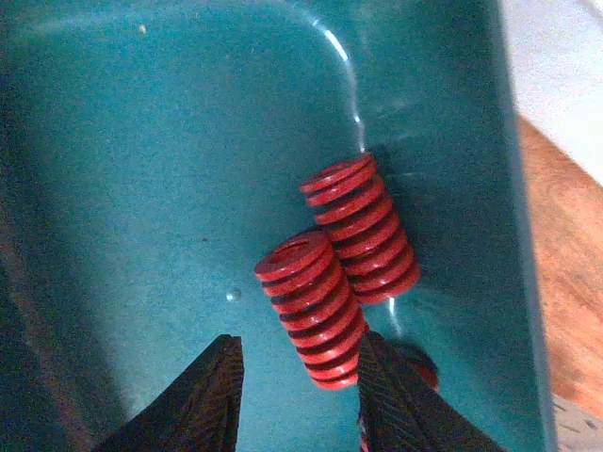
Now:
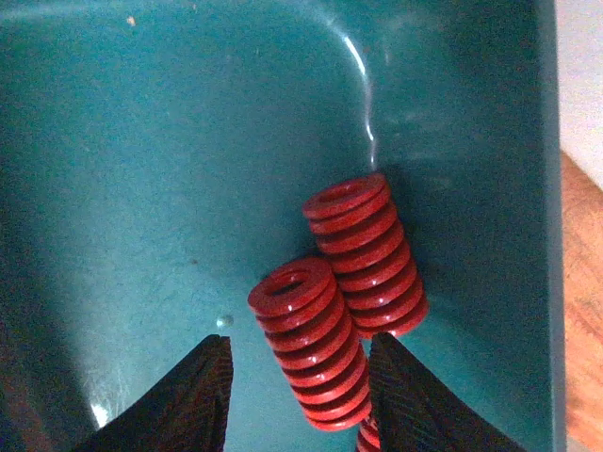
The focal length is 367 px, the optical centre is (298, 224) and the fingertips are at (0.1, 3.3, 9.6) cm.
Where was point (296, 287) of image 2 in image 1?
[297, 257]
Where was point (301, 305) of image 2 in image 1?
[301, 267]
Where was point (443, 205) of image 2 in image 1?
[425, 180]
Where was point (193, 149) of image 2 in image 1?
[199, 138]
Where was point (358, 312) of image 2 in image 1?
[354, 277]
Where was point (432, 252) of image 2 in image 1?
[419, 221]
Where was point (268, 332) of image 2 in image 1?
[273, 297]
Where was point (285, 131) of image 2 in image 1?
[281, 119]
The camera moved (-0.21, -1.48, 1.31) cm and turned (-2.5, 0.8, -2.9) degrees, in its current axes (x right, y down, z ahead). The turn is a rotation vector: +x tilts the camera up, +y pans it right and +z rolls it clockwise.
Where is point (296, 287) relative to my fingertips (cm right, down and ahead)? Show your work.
Match in image 1: (297, 257)
Lens distortion: small
Corrected for the turn = (297, 257) rotated by (2.5, -0.8, 2.9) degrees = (291, 241)
Parallax in y = 241 - 287 = -46 px
Pixels from centre = 241 - 224 = 17 px
Depth = (focal length * move down - pixels from centre * move ahead) / parallax = (367 * (-1.48) - 17 * 1.31) / (-46) = (-543.16 - 22.27) / (-46) = -565.43 / (-46) = 12.3 cm
Right of the camera = (x - centre x) * depth / focal length = (296 - 298) * 12.3 / 367 = -0.1 cm
Down from the camera = (y - centre y) * depth / focal length = (287 - 224) * 12.3 / 367 = 2.1 cm
From the fingertips = (right, down, depth) - fingertips = (-0.1, 2.1, 12.3) - (0.1, 3.3, 9.6) = (-0.2, -1.2, 2.7) cm
Is that point where the fingertips would close? no
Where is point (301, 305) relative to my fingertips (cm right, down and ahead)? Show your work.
Match in image 1: (301, 267)
Lens distortion: small
Corrected for the turn = (301, 267) rotated by (2.5, -0.8, 2.9) degrees = (294, 251)
Parallax in y = 251 - 305 = -54 px
Pixels from centre = 251 - 224 = 27 px
Depth = (focal length * move down - pixels from centre * move ahead) / parallax = (367 * (-1.48) - 27 * 1.31) / (-54) = (-543.16 - 35.37) / (-54) = -578.53 / (-54) = 10.7 cm
Right of the camera = (x - centre x) * depth / focal length = (301 - 298) * 10.7 / 367 = 0.1 cm
Down from the camera = (y - centre y) * depth / focal length = (305 - 224) * 10.7 / 367 = 2.4 cm
From the fingertips = (right, down, depth) - fingertips = (0.1, 2.4, 10.7) - (0.1, 3.3, 9.6) = (0.0, -0.9, 1.1) cm
Is that point where the fingertips would close? maybe
